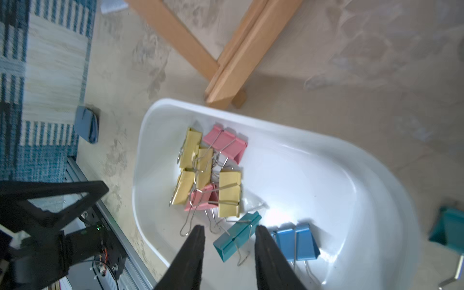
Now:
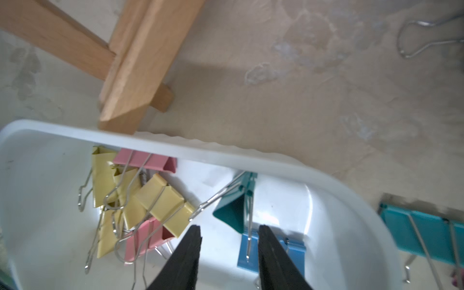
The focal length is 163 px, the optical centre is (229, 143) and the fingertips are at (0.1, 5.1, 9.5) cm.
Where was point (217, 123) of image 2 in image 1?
[277, 119]
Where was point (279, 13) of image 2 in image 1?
[338, 35]
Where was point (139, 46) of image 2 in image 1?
[238, 58]
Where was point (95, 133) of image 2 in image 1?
[205, 108]
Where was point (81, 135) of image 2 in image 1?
[197, 109]
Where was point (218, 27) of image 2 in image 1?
[287, 48]
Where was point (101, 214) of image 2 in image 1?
[181, 172]
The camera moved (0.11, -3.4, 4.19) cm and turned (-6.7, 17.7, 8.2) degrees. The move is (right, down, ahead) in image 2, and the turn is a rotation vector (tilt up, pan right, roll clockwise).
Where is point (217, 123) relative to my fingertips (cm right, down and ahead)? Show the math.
Match in image 1: (277, 119)
Lens distortion: small
With the camera's turn undone = (277, 119) rotated by (6.7, -17.7, -8.2) degrees = (221, 97)
Parallax in y = 97 - 123 = -26 px
Pixels from centre = 97 - 143 = -46 px
Depth = (focal length * move down - pixels from centre * move ahead) / parallax = (163 * (-3.4) - (-46) * 4.19) / (-26) = (-554.2 - (-192.74)) / (-26) = -361.46 / (-26) = 13.9 cm
Right of the camera = (x - centre x) * depth / focal length = (217 - 229) * 13.9 / 163 = -1.0 cm
Down from the camera = (y - centre y) * depth / focal length = (123 - 143) * 13.9 / 163 = -1.7 cm
From the fingertips = (right, down, depth) - fingertips = (-1.0, -1.7, 13.9) - (0.1, 5.1, 9.5) = (-1.1, -6.8, 4.4) cm
Would closing now pinch that exact spot? no
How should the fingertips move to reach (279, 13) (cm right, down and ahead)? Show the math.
Match in image 1: (338, 35)
Lens distortion: small, but non-square pixels can throw off triangulation
Depth by eye ≈ 11.6 cm
Right of the camera ≈ 3.6 cm
Down from the camera ≈ -8.6 cm
From the fingertips = (right, down, depth) - fingertips = (3.6, -8.6, 11.6) - (0.1, 5.1, 9.5) = (3.5, -13.7, 2.1) cm
Would closing now pinch that exact spot? no
